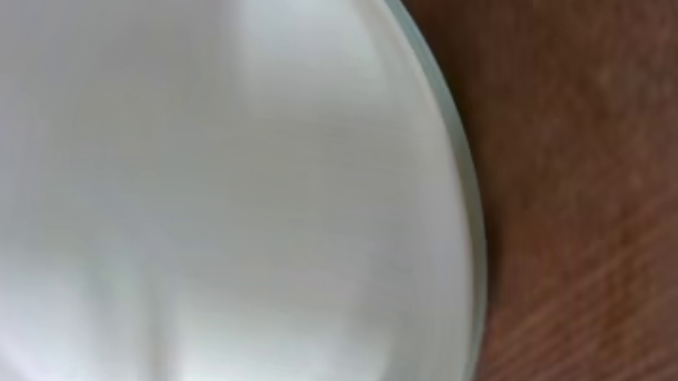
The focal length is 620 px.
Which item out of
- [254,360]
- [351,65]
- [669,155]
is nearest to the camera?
[669,155]

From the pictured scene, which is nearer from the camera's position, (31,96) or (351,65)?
(351,65)

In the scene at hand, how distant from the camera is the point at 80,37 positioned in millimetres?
176

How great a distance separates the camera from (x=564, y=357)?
137 millimetres

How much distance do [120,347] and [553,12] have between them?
0.154 metres

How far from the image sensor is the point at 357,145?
0.488ft

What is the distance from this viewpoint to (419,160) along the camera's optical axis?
0.139m

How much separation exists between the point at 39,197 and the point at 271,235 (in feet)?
0.259

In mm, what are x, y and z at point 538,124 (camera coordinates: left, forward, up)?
(-44, 132, 14)

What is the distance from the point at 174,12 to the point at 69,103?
0.138 ft

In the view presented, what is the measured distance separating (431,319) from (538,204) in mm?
36

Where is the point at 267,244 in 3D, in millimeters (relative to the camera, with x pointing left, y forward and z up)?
(18, 166, -14)

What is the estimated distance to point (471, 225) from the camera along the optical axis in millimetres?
137

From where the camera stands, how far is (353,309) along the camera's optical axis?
158 mm

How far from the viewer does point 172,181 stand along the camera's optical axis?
0.176 m

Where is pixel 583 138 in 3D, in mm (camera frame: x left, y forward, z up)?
(-53, 128, 11)

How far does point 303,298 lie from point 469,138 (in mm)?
61

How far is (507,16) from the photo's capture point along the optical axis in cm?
13.2

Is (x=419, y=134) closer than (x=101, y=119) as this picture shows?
Yes

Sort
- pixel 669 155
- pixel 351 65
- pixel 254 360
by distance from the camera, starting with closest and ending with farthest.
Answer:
pixel 669 155 → pixel 351 65 → pixel 254 360

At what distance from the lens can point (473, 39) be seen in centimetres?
13.6

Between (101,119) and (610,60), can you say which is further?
(101,119)

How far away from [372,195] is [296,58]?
38mm
